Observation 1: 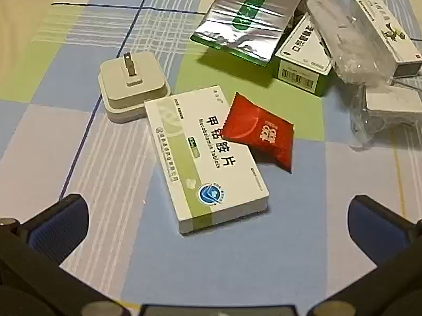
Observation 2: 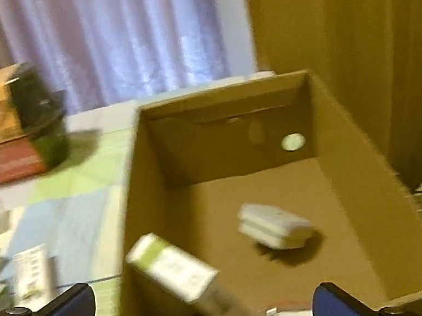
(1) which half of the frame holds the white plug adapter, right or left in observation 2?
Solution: right
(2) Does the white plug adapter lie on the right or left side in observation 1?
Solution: left
